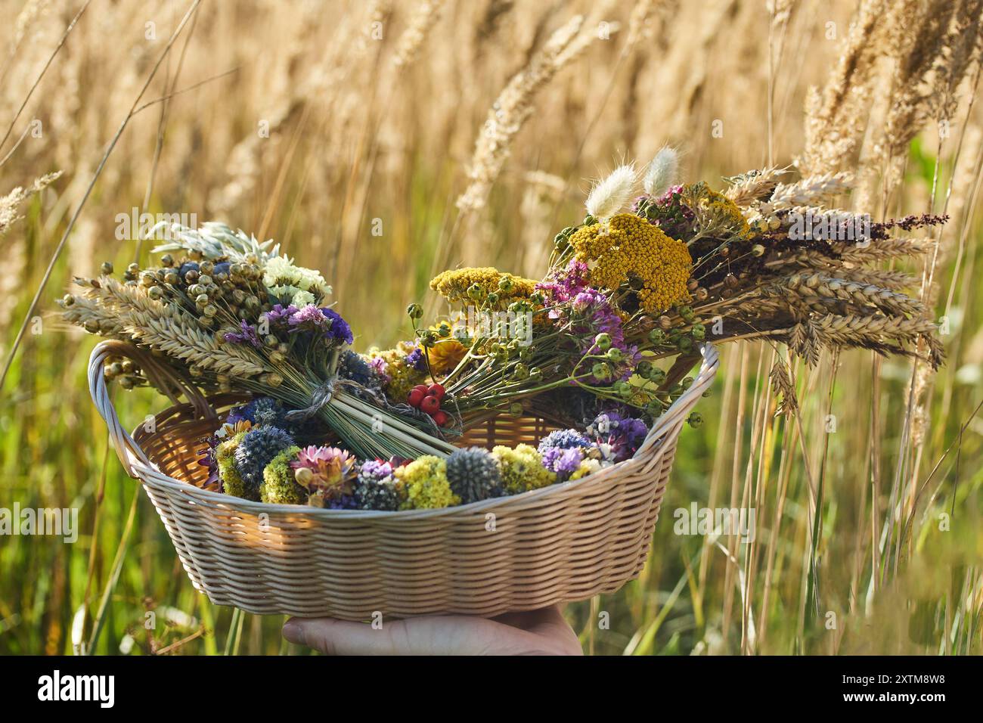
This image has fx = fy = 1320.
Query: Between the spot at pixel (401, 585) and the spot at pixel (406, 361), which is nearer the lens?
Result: spot at pixel (401, 585)
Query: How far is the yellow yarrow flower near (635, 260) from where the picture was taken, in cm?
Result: 84.8
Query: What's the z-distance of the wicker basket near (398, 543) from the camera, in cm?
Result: 77.6
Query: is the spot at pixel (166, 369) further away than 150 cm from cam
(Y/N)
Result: N
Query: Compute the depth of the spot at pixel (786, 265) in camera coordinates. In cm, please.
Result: 87.7
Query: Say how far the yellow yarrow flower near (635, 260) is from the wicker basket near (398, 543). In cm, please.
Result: 23.7
